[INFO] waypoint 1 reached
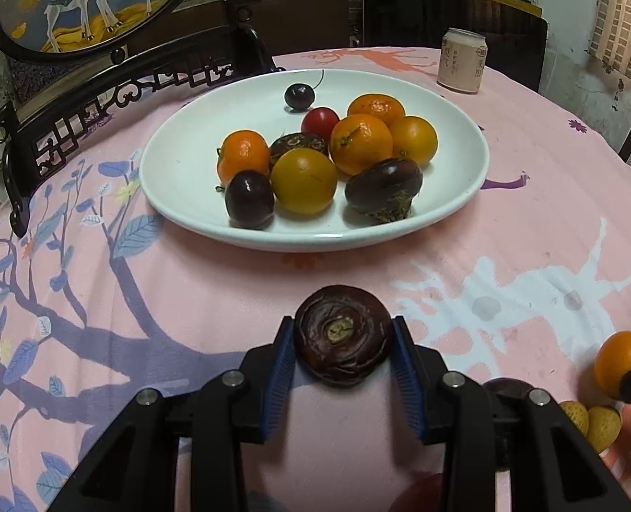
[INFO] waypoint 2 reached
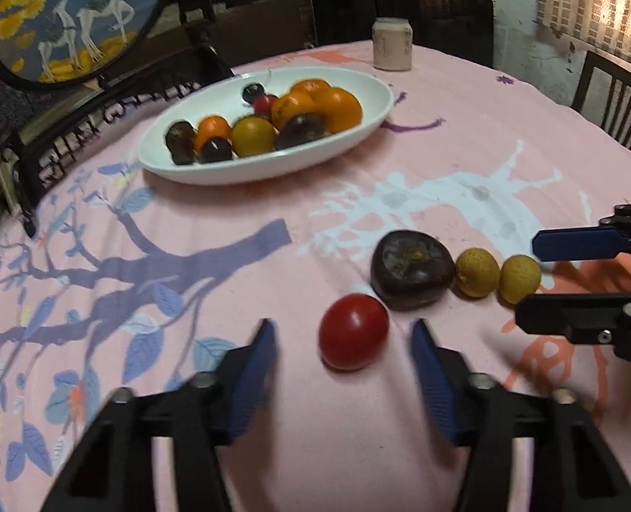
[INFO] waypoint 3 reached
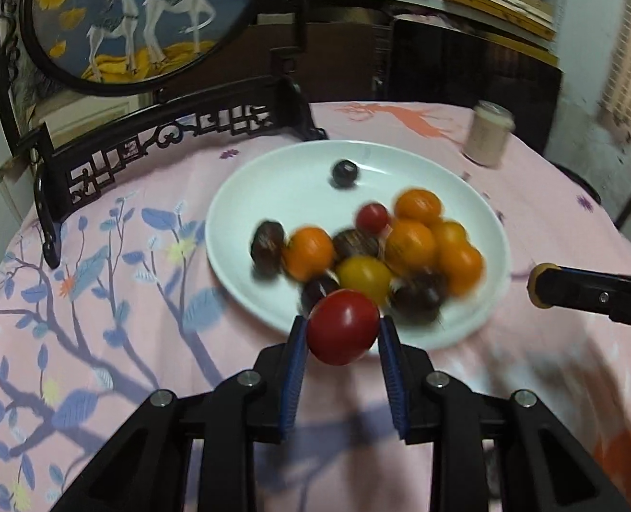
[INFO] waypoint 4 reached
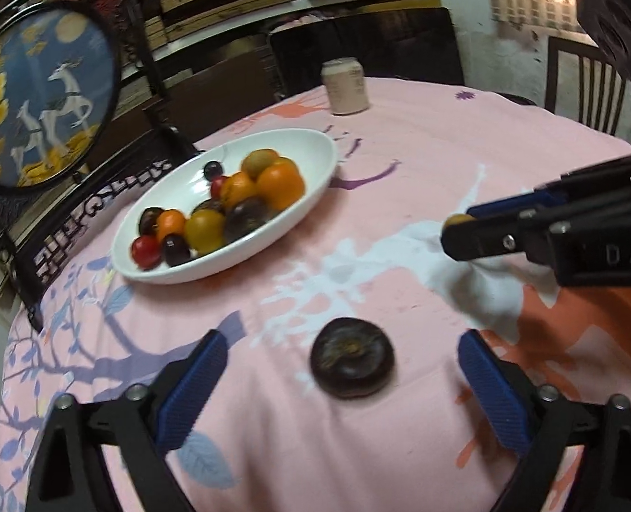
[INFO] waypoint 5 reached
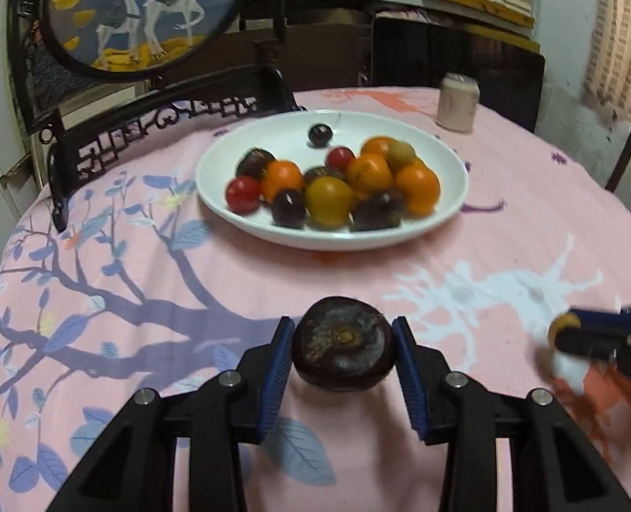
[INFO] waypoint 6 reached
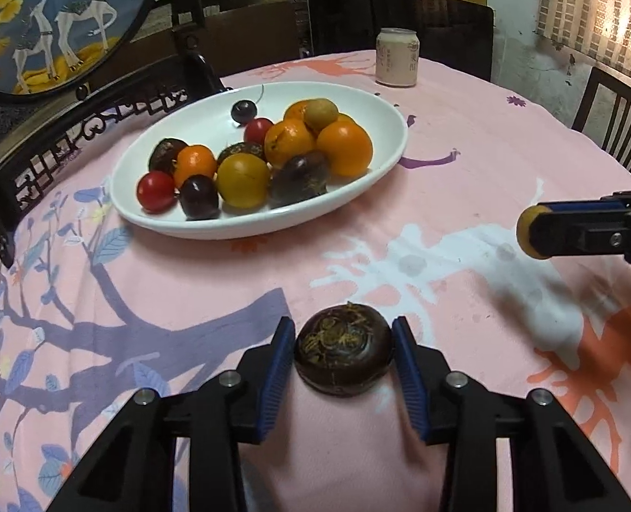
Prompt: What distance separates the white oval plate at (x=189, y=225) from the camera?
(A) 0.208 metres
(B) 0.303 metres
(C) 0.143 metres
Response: C

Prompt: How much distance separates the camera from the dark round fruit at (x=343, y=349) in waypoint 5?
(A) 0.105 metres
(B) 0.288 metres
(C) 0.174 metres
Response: A

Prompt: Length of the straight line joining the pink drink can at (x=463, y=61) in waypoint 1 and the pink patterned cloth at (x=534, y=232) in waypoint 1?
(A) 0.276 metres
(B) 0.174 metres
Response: A

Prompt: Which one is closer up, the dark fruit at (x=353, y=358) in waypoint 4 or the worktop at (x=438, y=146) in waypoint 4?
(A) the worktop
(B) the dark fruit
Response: B

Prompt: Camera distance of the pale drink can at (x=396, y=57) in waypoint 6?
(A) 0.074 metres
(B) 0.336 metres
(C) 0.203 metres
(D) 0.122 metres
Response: B

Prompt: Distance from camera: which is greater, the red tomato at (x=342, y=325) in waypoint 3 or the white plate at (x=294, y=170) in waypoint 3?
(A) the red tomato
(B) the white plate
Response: B

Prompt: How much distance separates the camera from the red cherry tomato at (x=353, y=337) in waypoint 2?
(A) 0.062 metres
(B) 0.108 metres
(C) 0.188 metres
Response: B

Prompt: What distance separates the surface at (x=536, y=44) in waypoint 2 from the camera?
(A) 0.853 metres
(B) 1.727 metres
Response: A

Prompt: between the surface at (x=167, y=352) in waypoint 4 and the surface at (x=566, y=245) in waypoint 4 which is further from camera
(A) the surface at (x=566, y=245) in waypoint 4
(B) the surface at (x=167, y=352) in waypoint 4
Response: B

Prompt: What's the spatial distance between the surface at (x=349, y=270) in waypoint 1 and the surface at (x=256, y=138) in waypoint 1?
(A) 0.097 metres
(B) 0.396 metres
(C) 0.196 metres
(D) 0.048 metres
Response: A

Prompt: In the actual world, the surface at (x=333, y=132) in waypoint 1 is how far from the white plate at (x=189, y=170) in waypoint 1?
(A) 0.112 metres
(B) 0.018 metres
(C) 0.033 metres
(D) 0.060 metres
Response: A

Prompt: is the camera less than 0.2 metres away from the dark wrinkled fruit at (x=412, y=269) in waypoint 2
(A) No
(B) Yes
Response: B

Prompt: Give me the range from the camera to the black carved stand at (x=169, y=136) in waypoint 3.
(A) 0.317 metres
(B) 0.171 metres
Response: A

